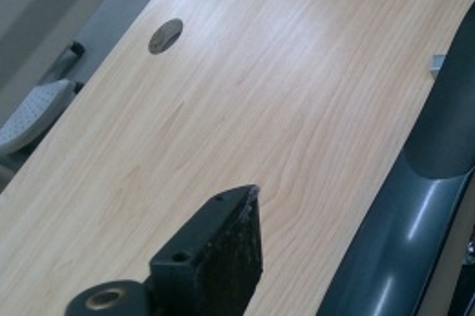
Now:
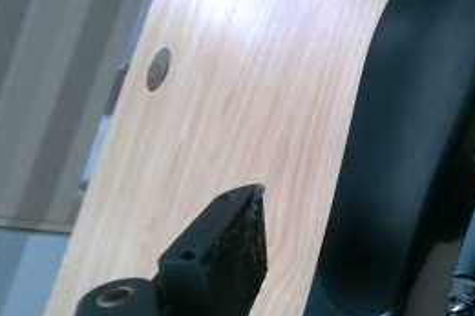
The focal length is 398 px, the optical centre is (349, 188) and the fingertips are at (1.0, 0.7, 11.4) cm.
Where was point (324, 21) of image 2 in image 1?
[354, 27]
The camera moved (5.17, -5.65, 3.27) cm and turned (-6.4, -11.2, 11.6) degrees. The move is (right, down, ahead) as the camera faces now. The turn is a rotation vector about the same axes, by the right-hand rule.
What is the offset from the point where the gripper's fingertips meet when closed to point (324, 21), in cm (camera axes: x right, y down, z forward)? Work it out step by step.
In image 1: (354, 27)
Lens distortion: small
Without the rotation = (354, 27) rotated by (6.4, 11.2, -11.6) degrees = (395, -36)
Shift in x = 395 - 324 = 71 px
Pixels from centre = 395 - 349 = 46 px
Depth = (focal length * move right - pixels from centre * move ahead) / shift = (398 * 5.17 - 46 * 3.27) / 71 = (2057.66 - 150.42) / 71 = 1907.24 / 71 = 26.9 cm
Right of the camera = (x - centre x) * depth / focal length = (324 - 349) * 26.9 / 398 = -1.7 cm
Down from the camera = (y - centre y) * depth / focal length = (21 - 188) * 26.9 / 398 = -11.3 cm
Offset = (right, down, depth) - fingertips = (-1.7, -11.3, 26.9) - (1.0, 0.7, 11.4) = (-2.7, -12.0, 15.5) cm
Would closing now pinch that exact spot? no
